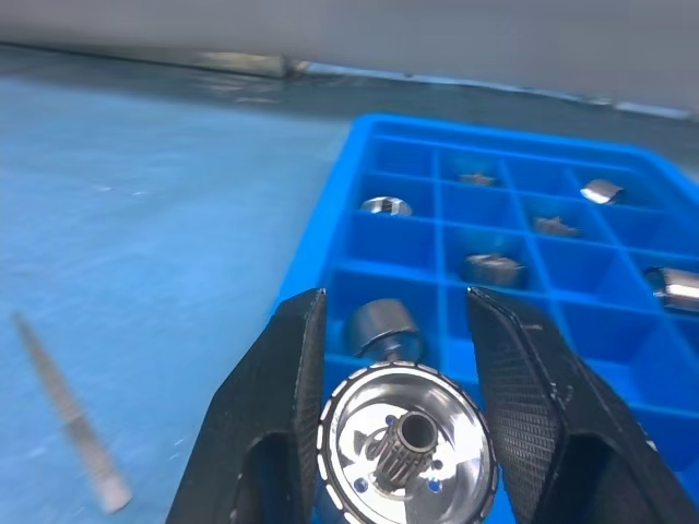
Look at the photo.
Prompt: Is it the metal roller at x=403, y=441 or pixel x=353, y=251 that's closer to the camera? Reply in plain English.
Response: The metal roller at x=403, y=441 is closer.

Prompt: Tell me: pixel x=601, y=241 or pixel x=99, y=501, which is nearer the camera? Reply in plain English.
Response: That would be pixel x=99, y=501.

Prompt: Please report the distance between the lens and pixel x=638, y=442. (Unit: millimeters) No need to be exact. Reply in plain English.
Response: 65 mm or so.

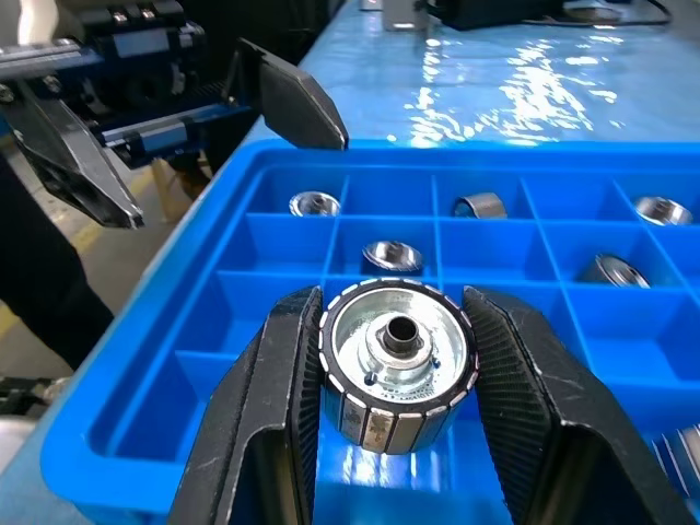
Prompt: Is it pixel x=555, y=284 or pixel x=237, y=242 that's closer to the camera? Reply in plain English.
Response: Pixel x=555, y=284 is closer.

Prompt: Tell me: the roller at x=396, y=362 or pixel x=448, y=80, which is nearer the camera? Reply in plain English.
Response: That would be the roller at x=396, y=362.

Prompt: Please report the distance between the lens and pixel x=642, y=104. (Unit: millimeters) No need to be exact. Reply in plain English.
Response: 429 mm or so.

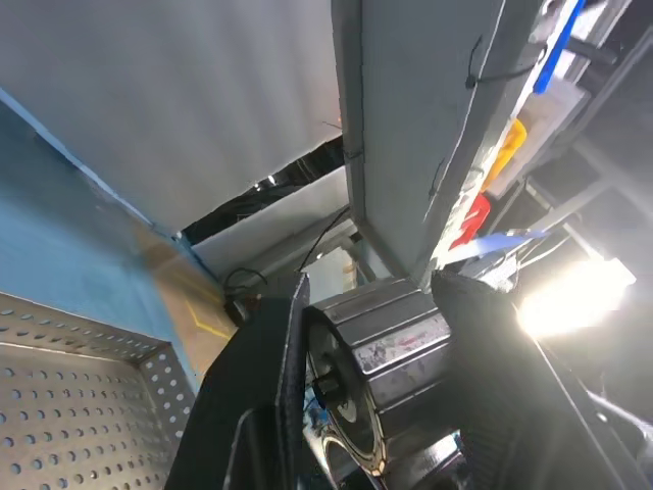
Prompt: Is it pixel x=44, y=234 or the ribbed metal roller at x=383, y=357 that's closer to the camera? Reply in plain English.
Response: The ribbed metal roller at x=383, y=357 is closer.

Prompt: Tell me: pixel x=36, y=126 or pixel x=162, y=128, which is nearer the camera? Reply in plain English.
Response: That would be pixel x=36, y=126.

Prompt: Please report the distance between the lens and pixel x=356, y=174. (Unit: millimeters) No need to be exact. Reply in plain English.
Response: 906 mm or so.

